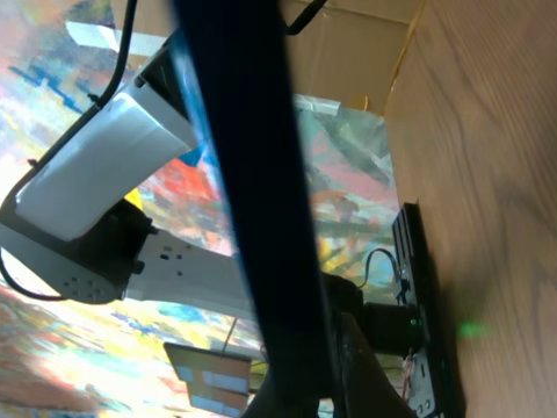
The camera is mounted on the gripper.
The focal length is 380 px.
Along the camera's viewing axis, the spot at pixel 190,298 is 405 millimetres out.
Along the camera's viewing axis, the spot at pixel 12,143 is 1109 millimetres out.
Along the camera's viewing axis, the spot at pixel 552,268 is 281 millimetres out.
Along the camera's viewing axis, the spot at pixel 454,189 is 463 millimetres out.
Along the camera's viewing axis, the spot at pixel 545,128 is 311 millimetres out.
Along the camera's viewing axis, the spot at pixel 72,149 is 289 millimetres out.
